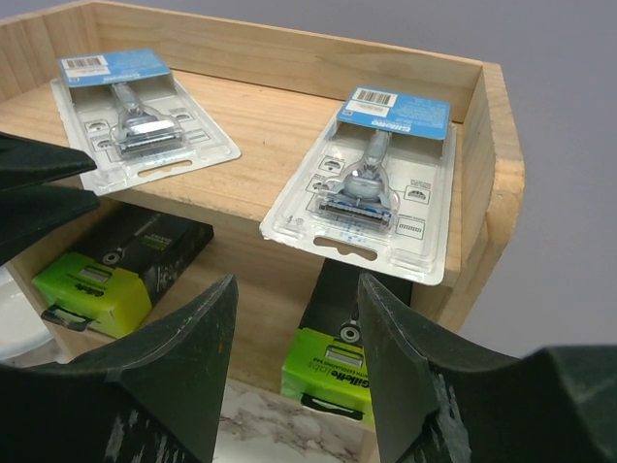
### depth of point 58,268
39.3cm.

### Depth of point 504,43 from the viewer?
35.5cm.

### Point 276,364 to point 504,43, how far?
38.2cm.

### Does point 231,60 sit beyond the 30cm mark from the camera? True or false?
True.

